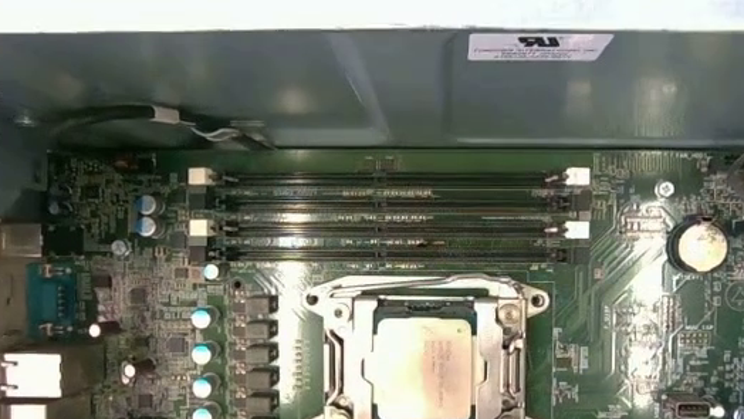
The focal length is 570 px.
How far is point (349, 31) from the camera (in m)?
0.087
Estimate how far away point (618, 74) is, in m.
0.141
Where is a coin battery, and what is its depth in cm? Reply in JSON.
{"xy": [697, 245], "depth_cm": 22.7}
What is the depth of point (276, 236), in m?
0.234
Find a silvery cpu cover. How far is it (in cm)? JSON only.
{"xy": [516, 368], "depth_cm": 22.9}
